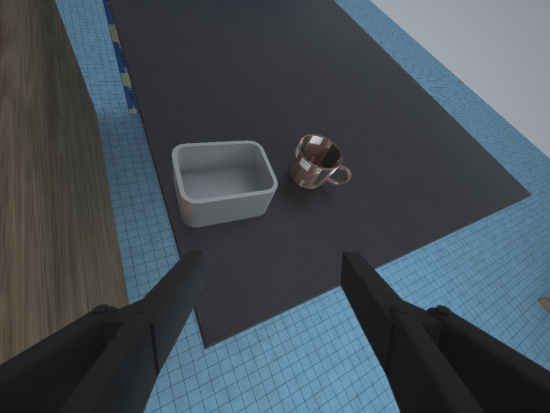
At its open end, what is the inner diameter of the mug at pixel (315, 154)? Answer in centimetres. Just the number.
9.0
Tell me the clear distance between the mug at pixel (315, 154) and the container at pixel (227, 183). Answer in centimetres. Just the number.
7.2
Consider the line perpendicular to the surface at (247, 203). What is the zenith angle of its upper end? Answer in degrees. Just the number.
90
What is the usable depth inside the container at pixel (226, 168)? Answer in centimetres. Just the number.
6.8
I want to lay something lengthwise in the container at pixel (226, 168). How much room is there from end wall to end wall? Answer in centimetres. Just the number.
14.3
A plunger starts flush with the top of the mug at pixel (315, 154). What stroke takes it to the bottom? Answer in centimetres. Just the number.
7.2
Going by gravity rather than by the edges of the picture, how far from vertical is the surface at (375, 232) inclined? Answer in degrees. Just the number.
90
